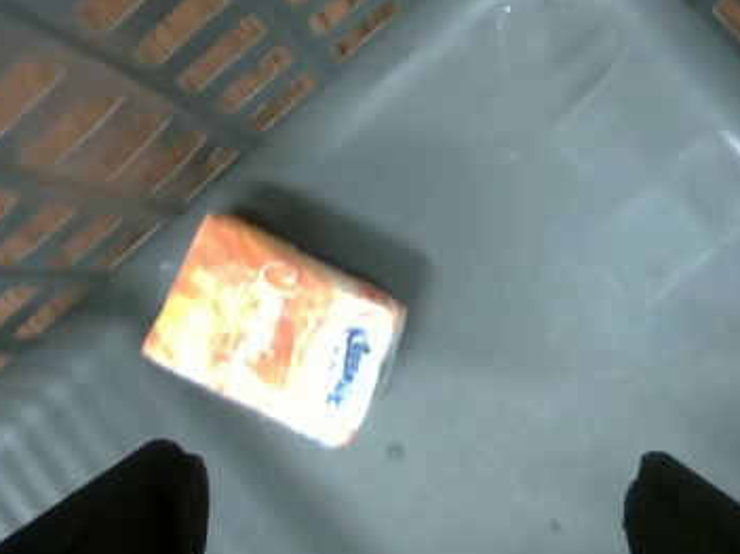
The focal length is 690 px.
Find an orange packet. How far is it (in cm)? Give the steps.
Pixel: (275, 331)
Edges: (176, 281), (377, 378)
Size in the image = √((377 − 176)² + (378 − 281)²) = 223 px
Real size ≈ 7.5 cm
Distance from the camera = focal length × real size ÷ size in the image = 690 × 7.5 ÷ 223 = 23.2 cm
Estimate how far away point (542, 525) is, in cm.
24.7
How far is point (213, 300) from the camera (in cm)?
22.7
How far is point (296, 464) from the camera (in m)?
0.253
